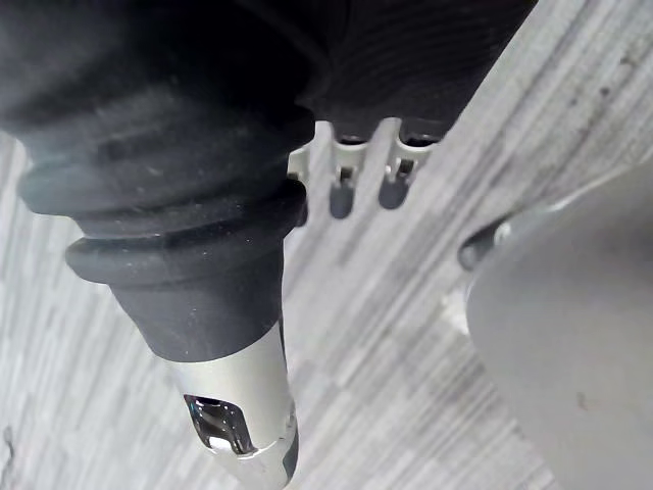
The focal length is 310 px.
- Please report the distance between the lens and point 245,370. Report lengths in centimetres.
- The distance between the lens and point 245,370 is 6.6 centimetres.
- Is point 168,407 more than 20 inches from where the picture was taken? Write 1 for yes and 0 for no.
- 1
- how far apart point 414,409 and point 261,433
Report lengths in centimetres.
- The 3D distance between point 414,409 and point 261,433 comes to 60.0 centimetres.
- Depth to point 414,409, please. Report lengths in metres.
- Measured from the camera, point 414,409 is 0.582 metres away.
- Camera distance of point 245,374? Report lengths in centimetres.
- Point 245,374 sits 6.6 centimetres from the camera.
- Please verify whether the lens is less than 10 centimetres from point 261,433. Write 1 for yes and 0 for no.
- 1
